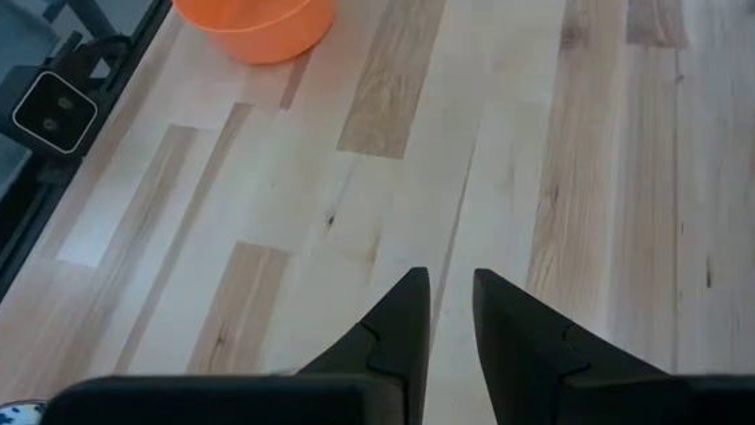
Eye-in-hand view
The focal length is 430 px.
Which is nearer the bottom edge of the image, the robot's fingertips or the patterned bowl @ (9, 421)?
The patterned bowl @ (9, 421)
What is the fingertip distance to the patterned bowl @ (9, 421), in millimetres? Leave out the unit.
220
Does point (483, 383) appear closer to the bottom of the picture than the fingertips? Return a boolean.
True
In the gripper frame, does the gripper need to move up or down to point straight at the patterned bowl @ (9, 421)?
down
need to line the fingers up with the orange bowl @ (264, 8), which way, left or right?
left
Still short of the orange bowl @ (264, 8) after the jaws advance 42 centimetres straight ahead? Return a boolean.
False
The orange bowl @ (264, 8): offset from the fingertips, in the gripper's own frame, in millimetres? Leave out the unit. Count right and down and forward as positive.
-127, -88, 288
